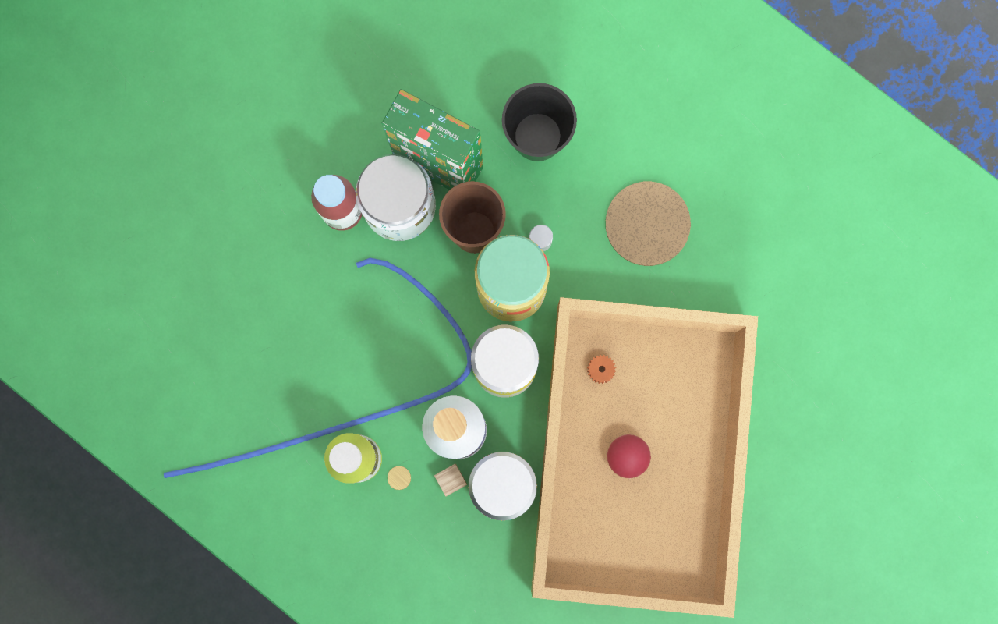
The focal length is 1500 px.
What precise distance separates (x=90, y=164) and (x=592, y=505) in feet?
2.120

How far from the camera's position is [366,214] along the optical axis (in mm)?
1515

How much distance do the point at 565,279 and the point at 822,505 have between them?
14.06 inches

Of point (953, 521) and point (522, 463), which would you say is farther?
point (953, 521)

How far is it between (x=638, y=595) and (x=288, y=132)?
1.996ft

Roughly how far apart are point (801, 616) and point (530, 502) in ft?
1.081

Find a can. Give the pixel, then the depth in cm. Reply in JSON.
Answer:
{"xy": [504, 360], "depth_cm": 145.9}

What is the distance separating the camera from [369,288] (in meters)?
1.590

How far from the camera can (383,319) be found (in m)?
1.586

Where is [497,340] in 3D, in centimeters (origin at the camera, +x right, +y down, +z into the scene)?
(-0.2, 2.8, 146.1)

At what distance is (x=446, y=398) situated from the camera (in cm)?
143.2

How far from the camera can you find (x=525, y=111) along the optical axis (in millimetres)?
1586

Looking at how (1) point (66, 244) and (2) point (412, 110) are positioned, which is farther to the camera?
(1) point (66, 244)

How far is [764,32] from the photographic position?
161.6 cm

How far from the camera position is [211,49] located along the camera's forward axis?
1.617m

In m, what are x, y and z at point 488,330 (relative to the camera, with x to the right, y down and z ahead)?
(-0.010, 0.018, 1.465)

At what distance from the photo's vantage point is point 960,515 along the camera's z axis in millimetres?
1562
